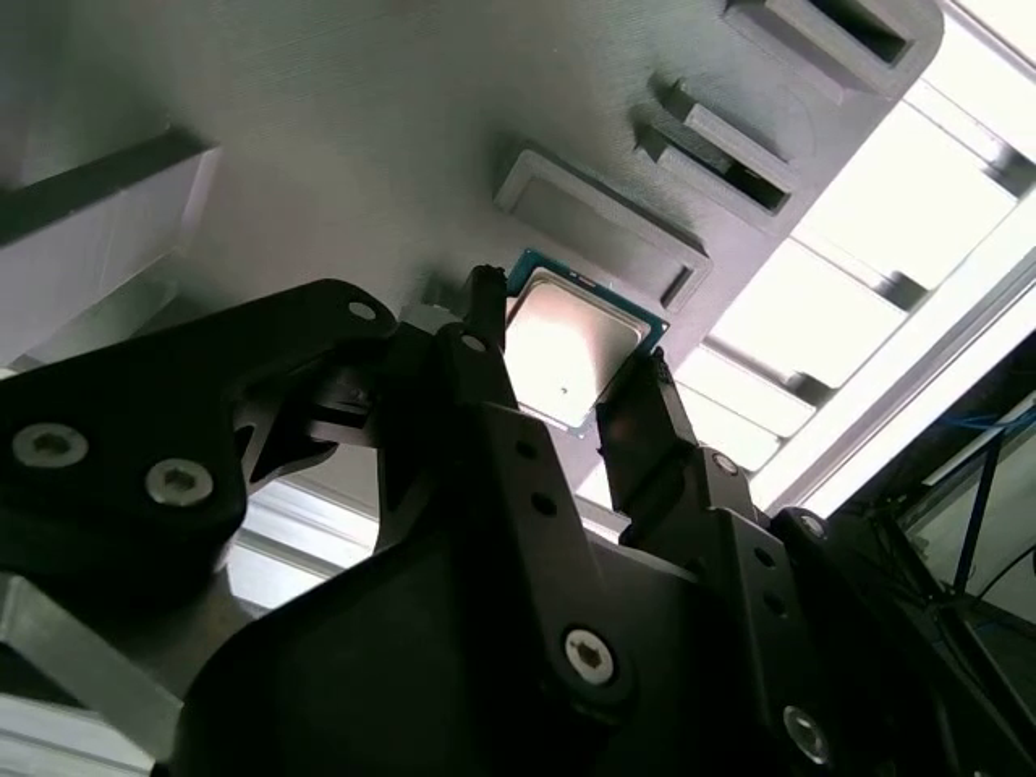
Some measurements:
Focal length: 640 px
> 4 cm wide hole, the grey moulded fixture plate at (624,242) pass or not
Yes
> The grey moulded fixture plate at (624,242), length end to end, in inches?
About 2.3 in
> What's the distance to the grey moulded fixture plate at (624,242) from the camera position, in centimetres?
About 16.6 cm
